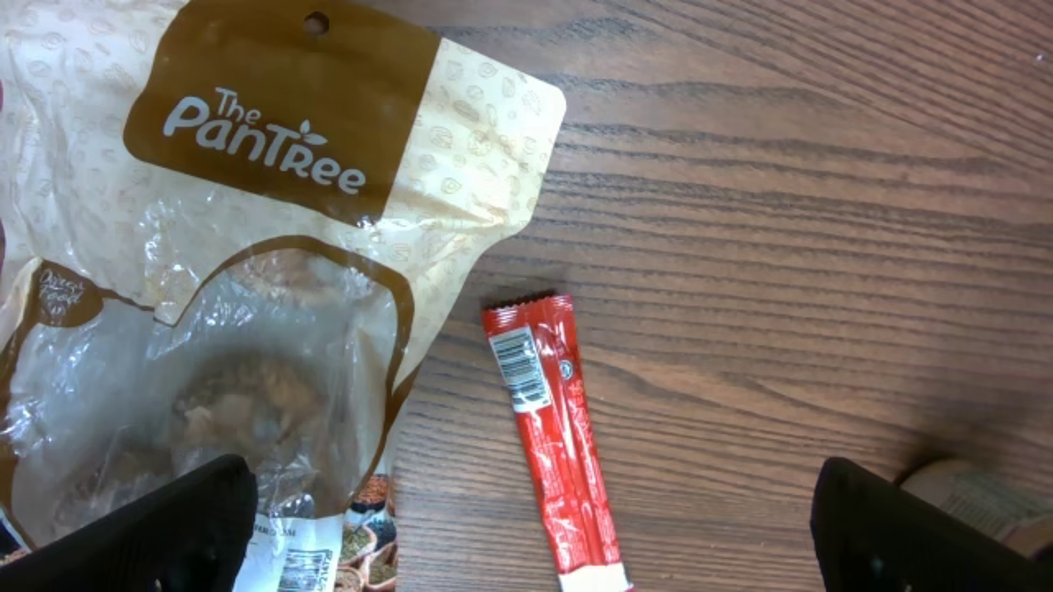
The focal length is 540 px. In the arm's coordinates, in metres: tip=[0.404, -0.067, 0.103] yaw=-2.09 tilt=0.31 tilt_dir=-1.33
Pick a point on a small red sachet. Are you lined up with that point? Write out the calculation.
Small red sachet: at (532, 331)
Going straight down, the gripper lands at: (457, 317)
Error right in the picture ~ 0.026 m
Error up in the picture ~ -0.005 m
Picture right, in the arm's axes = (cos(yaw), sin(yaw)) = (cos(-2.09), sin(-2.09)) = (-0.496, -0.868)
Picture up, in the arm's axes = (-sin(yaw), cos(yaw)) = (0.868, -0.496)
Move = error right * picture right + error up * picture up = 0.026 * (-0.496, -0.868) + (-0.005) * (0.868, -0.496) = (-0.017, -0.020) m
New position = tip + move = (0.404, -0.067) + (-0.017, -0.020) = (0.387, -0.087) m
Distance to move = sqrt((-0.017)**2 + (-0.020)**2) = 0.026 m
Lined up (within 0.02 m)? 0.026 >= 0.02, so no
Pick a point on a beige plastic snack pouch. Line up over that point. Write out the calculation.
Beige plastic snack pouch: at (275, 155)
Going straight down, the gripper lands at: (457, 317)
Error right in the picture ~ -0.053 m
Error up in the picture ~ 0.056 m
Picture right, in the arm's axes = (cos(yaw), sin(yaw)) = (cos(-2.09), sin(-2.09)) = (-0.496, -0.868)
Picture up, in the arm's axes = (-sin(yaw), cos(yaw)) = (0.868, -0.496)
Move = error right * picture right + error up * picture up = -0.053 * (-0.496, -0.868) + 0.056 * (0.868, -0.496) = (0.075, 0.018) m
New position = tip + move = (0.404, -0.067) + (0.075, 0.018) = (0.479, -0.049) m
Distance to move = sqrt(0.075**2 + 0.018**2) = 0.077 m
Already lined up (within 0.02 m)? 0.077 >= 0.02, so no
